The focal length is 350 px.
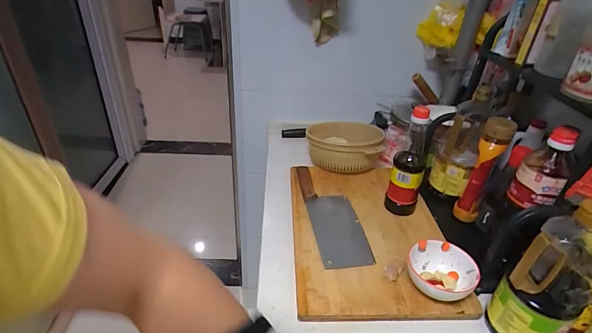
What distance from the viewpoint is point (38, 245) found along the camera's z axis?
0.587 ft

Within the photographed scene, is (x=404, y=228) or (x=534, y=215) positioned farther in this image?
(x=404, y=228)

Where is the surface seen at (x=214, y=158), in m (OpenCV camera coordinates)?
(-0.561, -0.058, 2.417)

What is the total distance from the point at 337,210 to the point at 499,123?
1.180 ft

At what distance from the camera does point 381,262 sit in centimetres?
65.1

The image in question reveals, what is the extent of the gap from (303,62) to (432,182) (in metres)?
0.560

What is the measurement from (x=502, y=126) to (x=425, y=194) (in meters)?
0.252

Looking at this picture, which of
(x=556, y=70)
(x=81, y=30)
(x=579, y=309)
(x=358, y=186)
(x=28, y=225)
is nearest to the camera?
(x=28, y=225)

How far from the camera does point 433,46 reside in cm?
93.0

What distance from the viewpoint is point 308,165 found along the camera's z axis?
3.035 ft

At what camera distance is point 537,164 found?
0.574m

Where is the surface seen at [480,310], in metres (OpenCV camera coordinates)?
(0.307, 0.239, 0.583)

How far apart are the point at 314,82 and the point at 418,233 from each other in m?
0.697

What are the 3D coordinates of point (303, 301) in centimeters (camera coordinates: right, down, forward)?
(1.2, 22.6, 58.5)

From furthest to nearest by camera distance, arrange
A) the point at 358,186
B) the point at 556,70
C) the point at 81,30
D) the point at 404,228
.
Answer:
the point at 81,30, the point at 358,186, the point at 404,228, the point at 556,70

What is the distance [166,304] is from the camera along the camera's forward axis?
9.81 inches

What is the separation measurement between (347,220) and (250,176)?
54.1 centimetres

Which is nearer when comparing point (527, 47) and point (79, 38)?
point (527, 47)

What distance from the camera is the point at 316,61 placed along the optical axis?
109.9cm

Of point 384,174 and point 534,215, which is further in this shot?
point 384,174

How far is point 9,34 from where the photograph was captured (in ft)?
3.439

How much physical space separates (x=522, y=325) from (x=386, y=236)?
0.272 metres

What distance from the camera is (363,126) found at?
38.46 inches
